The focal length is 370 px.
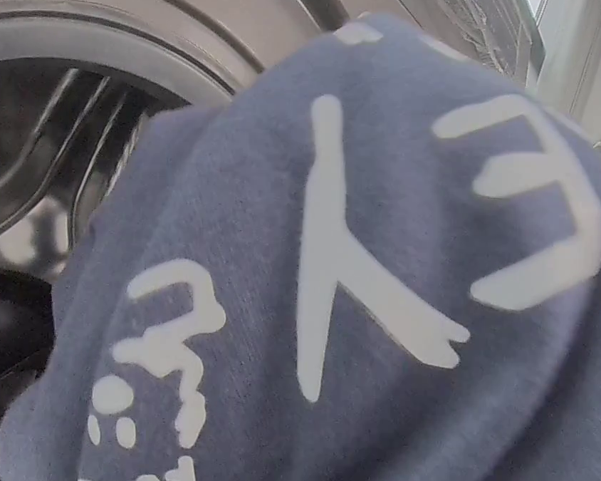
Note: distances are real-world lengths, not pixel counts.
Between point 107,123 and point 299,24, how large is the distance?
29.7 centimetres

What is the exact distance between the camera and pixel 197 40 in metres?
0.16

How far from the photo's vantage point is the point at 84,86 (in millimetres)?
380

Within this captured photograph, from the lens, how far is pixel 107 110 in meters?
0.40

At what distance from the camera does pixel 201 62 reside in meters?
0.16

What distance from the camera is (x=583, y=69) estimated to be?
1852mm

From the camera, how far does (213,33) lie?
6.56 inches

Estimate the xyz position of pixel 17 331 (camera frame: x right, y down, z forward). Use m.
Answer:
(-0.319, 0.080, 0.356)

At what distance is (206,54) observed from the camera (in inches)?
6.45

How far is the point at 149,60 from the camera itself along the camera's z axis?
147 mm

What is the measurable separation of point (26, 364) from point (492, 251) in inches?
15.54

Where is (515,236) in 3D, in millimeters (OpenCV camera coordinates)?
(31, -2, 49)

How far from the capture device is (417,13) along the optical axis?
21.9 centimetres

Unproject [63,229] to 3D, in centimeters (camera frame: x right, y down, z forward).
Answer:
(-25.6, -2.3, 37.9)

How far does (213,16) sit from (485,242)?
16.7 cm
